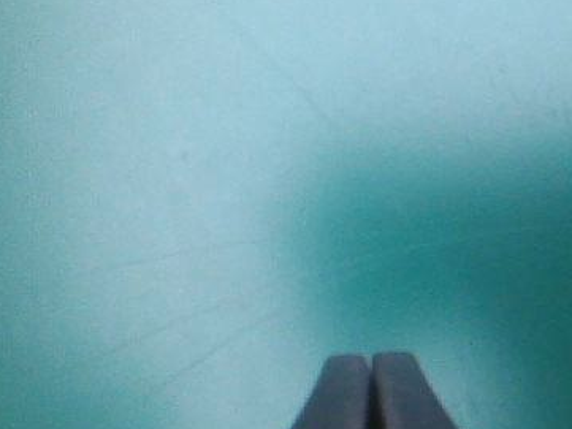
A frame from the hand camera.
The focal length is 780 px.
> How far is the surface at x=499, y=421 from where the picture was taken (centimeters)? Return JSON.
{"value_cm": 32.5}
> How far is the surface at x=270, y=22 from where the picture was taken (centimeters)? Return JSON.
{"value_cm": 34.0}
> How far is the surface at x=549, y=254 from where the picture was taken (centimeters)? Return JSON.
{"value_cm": 34.8}
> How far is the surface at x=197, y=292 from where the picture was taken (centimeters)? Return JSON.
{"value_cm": 30.7}
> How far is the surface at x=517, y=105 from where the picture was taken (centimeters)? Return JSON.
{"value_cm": 36.2}
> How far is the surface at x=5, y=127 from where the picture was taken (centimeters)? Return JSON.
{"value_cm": 30.4}
